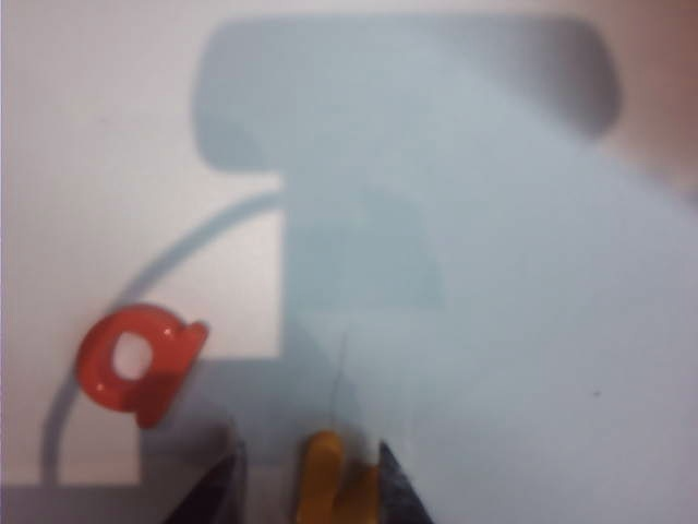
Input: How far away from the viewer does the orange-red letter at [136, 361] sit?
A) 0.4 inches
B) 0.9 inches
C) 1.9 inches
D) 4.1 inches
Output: D)
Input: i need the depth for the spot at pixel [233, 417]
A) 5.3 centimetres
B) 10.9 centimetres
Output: B)
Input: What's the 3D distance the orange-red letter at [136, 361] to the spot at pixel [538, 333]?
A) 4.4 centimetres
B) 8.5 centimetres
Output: B)
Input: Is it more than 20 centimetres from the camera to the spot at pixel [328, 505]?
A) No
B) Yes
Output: A)
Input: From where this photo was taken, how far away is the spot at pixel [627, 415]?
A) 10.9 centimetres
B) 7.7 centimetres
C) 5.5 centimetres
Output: A)
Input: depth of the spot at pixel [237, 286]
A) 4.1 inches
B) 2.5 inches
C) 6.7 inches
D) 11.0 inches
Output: A)
